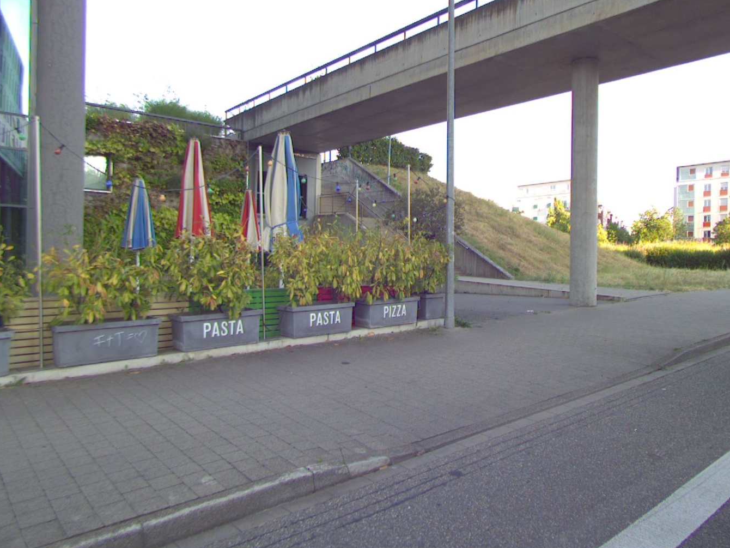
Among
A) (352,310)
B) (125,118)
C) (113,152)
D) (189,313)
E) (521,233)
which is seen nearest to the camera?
(189,313)

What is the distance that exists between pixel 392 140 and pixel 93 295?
961 inches

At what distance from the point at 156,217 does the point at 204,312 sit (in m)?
13.7

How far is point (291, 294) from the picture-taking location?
7332mm

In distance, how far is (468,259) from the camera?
69.8ft

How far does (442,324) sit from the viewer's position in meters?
8.99

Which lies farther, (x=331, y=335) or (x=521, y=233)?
(x=521, y=233)

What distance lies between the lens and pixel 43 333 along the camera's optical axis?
5.81 meters

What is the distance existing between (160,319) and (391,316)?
3452 millimetres

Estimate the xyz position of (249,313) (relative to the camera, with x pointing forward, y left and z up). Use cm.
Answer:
(693, 144, -47)

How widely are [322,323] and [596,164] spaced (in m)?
7.93

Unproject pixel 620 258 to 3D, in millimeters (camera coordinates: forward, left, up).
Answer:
(30636, -14843, 847)

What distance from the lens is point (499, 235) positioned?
24745mm

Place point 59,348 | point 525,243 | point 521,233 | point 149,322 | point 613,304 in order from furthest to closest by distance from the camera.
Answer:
1. point 521,233
2. point 525,243
3. point 613,304
4. point 149,322
5. point 59,348

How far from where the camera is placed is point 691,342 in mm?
7457

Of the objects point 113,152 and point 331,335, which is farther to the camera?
point 113,152

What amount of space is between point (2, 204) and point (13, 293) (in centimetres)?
888

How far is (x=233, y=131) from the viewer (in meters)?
22.8

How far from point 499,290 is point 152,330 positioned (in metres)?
11.8

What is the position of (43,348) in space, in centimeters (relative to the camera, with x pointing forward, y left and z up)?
(582, 330, -73)

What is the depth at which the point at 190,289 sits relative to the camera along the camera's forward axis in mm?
6549

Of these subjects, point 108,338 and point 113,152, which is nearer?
point 108,338

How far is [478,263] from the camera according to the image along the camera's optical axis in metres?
20.8
